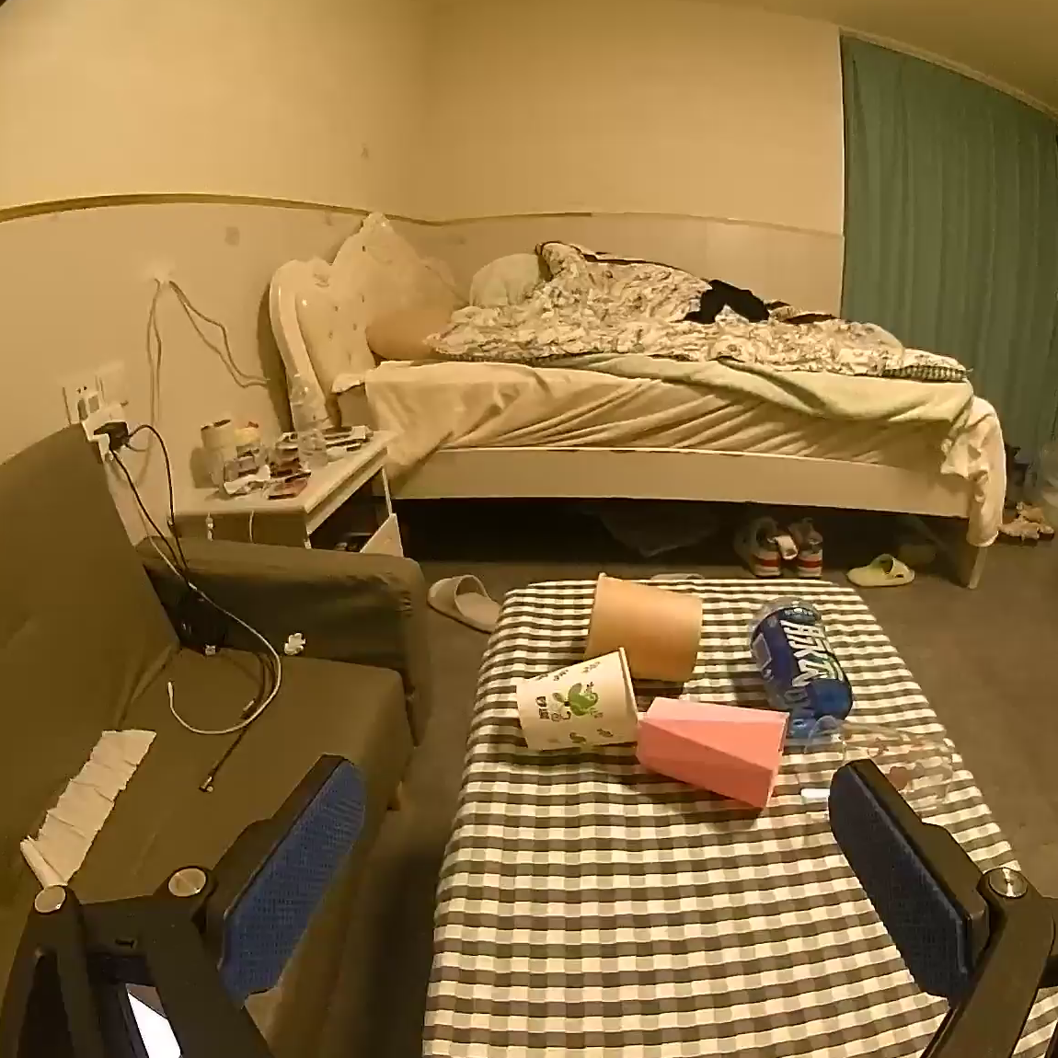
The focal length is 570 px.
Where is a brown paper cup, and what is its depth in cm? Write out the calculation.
Location: (646, 627)
Endpoints: (588, 620), (700, 646)
Size in pixels = √((700 − 588)² + (646 − 620)²) = 115 px
True size ≈ 8.9 cm
Distance from the camera = focal length × true size ÷ size in pixels = 570 × 8.9 ÷ 115 = 44.1 cm
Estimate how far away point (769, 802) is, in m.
0.37
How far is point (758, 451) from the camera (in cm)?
140.4
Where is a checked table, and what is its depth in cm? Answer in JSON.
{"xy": [663, 937], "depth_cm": 28.5}
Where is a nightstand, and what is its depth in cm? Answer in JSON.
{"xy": [284, 496], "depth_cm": 96.4}
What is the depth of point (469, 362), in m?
1.43
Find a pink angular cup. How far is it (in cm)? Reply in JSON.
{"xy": [713, 750], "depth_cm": 34.9}
